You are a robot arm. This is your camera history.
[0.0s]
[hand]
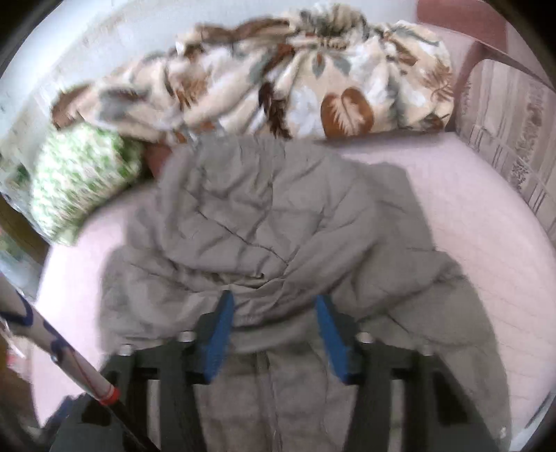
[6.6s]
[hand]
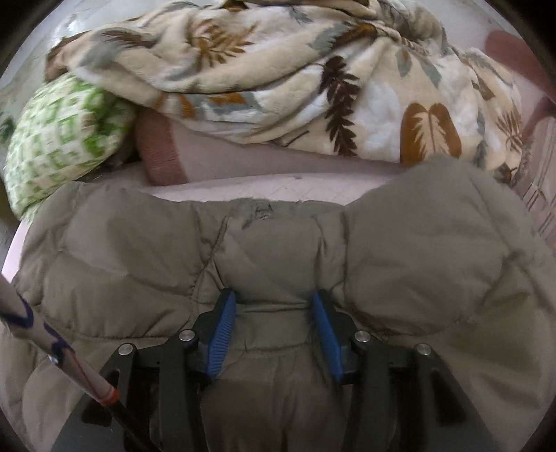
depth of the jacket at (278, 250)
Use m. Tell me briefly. 0.121 m.
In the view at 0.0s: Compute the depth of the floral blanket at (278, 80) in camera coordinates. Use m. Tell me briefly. Estimated at 0.337 m.
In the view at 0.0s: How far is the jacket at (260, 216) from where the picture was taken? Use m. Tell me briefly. About 0.200 m.
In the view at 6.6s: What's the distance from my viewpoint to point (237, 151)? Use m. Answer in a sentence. The camera is 0.287 m from point (237, 151).
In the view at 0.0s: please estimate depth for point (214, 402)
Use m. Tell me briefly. Somewhere near 0.155 m.
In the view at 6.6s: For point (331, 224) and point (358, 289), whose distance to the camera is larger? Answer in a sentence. Point (331, 224) sits farther back.
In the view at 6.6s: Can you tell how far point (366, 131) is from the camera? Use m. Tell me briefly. Around 0.251 m.
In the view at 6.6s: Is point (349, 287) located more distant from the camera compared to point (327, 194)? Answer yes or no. no
